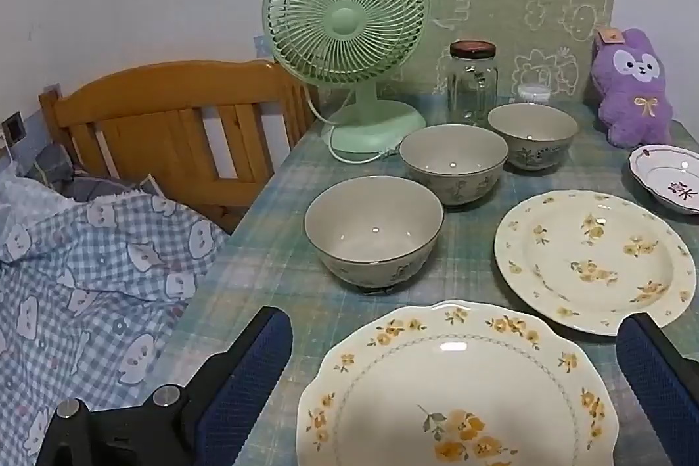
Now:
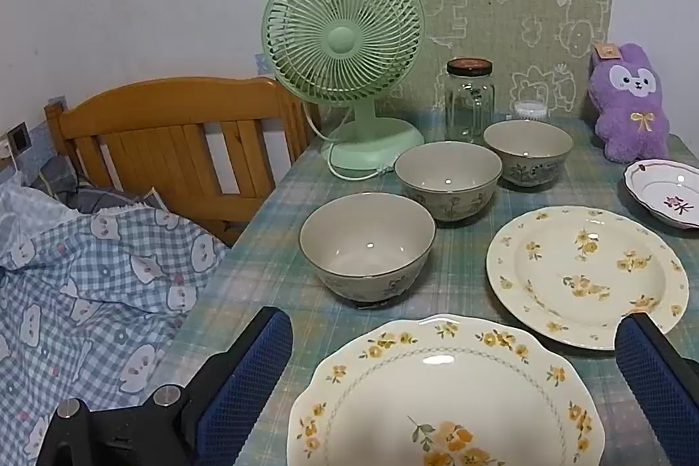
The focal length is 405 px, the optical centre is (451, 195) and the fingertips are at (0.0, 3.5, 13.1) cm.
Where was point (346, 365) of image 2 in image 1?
[354, 354]
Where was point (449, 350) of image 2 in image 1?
[458, 337]
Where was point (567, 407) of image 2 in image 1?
[579, 393]
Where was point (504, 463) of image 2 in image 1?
[517, 452]
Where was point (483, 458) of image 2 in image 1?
[495, 447]
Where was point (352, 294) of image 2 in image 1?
[358, 279]
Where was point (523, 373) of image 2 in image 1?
[535, 360]
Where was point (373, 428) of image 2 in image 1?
[383, 418]
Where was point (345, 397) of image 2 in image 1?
[354, 386]
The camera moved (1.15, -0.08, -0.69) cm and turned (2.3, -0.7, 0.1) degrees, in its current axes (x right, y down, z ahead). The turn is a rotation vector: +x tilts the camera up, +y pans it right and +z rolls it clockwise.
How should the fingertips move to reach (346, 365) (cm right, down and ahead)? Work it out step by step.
Match in image 1: (354, 354)
Lens distortion: too large to triangulate
Depth ≈ 28.2 cm
Right of the camera ≈ -8.0 cm
Down from the camera ≈ 13.0 cm
Offset = (right, down, depth) - fingertips = (-8.0, 13.0, 28.2) - (0.0, 3.5, 13.1) = (-8.0, 9.5, 15.1) cm
Between the fingers? no
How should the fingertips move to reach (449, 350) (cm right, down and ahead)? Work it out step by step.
Match in image 1: (458, 337)
Lens distortion: too large to triangulate
Depth ≈ 30.9 cm
Right of the camera ≈ -0.2 cm
Down from the camera ≈ 12.5 cm
Offset = (right, down, depth) - fingertips = (-0.2, 12.5, 30.9) - (0.0, 3.5, 13.1) = (-0.2, 9.0, 17.8) cm
Between the fingers? no
